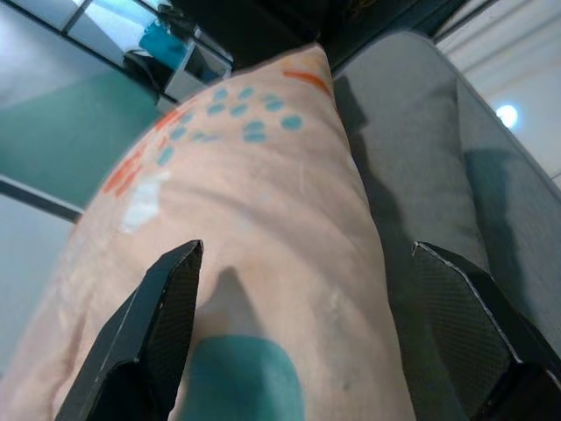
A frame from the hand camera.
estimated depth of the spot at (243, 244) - 12.6cm
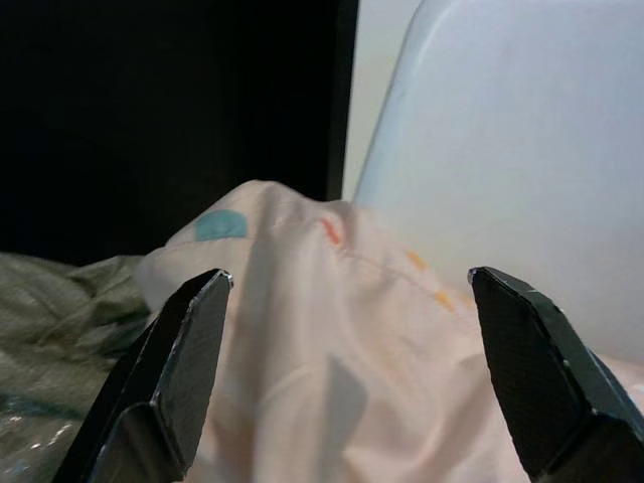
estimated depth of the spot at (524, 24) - 29.1cm
